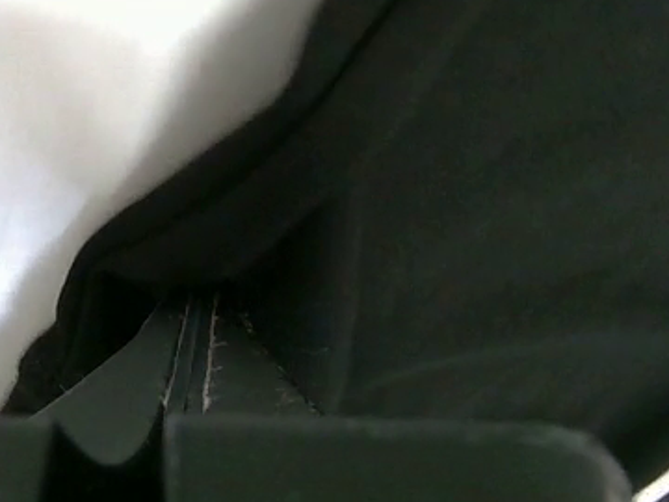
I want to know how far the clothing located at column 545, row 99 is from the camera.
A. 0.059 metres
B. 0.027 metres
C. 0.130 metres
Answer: C
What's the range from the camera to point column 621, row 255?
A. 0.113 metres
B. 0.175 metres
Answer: B
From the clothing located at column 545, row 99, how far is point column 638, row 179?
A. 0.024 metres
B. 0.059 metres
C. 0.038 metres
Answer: C
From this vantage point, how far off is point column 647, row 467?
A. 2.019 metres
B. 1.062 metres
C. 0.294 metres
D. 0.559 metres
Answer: C
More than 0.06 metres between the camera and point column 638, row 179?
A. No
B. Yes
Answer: B
